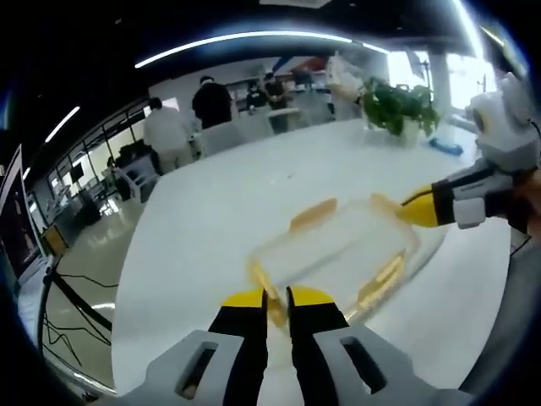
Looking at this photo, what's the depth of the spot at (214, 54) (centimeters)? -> 269.0 centimeters
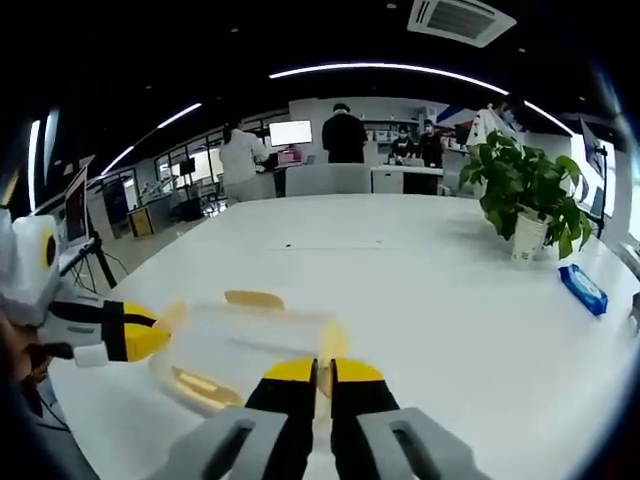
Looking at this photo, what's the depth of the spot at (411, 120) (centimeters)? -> 306.7 centimeters
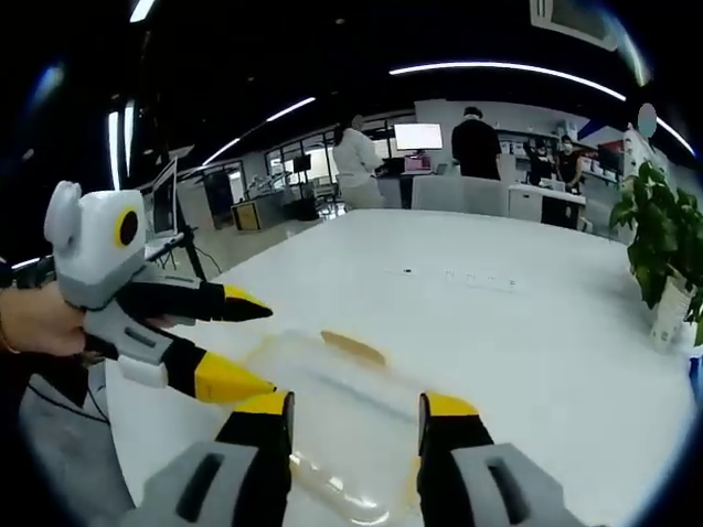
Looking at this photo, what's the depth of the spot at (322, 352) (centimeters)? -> 28.1 centimeters
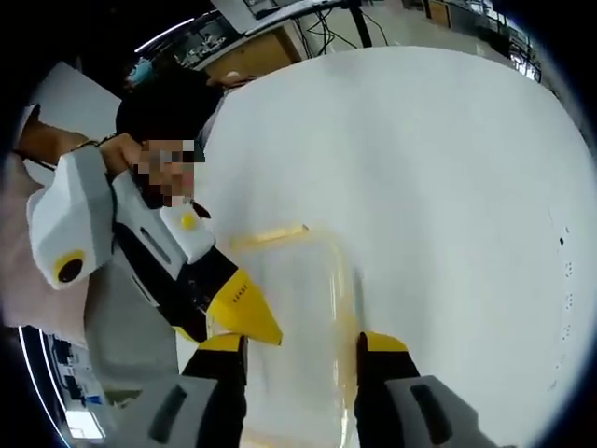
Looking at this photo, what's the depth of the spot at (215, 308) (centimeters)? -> 8.5 centimeters
